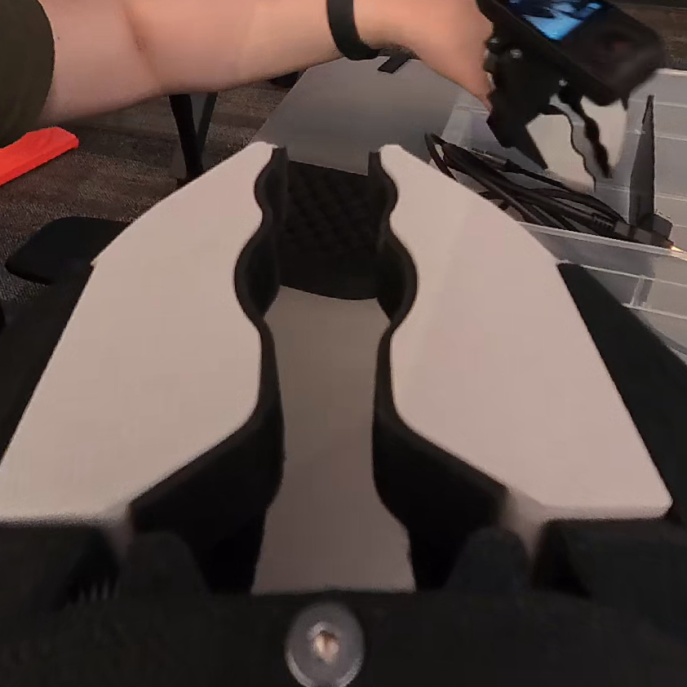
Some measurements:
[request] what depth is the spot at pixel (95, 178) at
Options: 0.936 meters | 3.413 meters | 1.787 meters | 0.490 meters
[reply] 1.787 meters
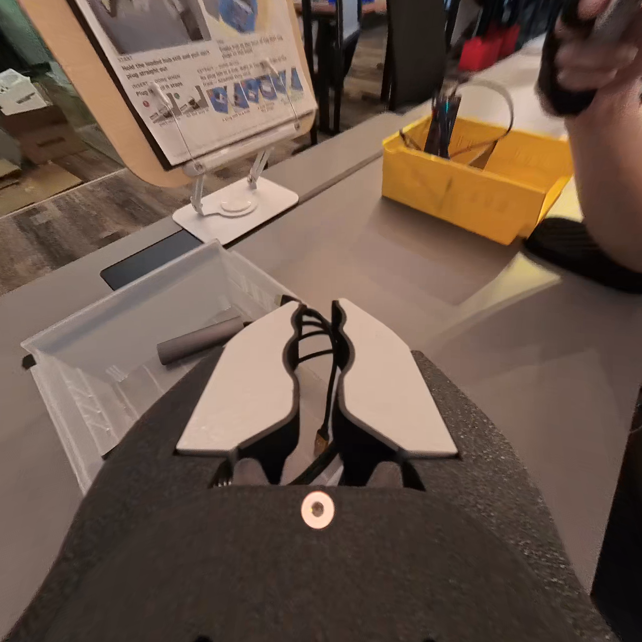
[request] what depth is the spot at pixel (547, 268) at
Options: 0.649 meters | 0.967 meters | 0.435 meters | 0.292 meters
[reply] 0.435 meters
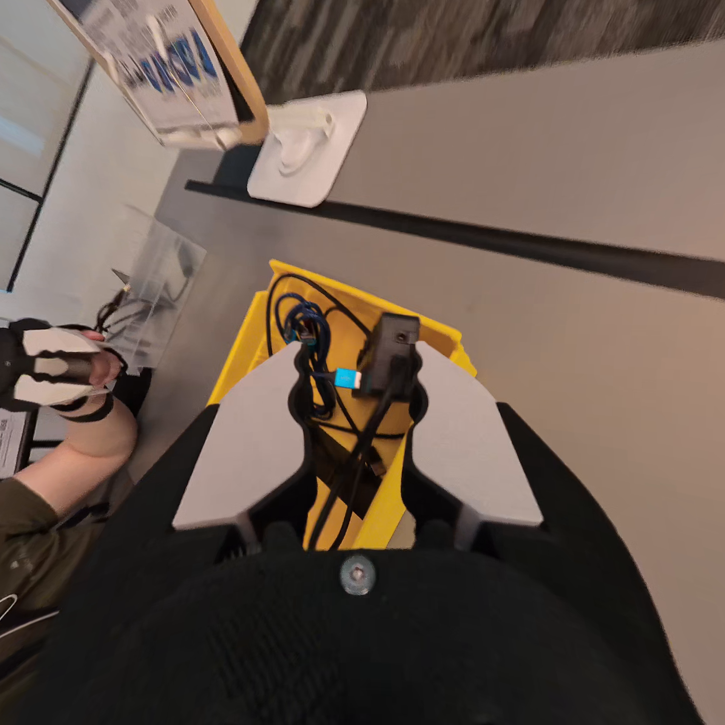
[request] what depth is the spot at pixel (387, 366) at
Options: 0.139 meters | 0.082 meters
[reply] 0.139 meters
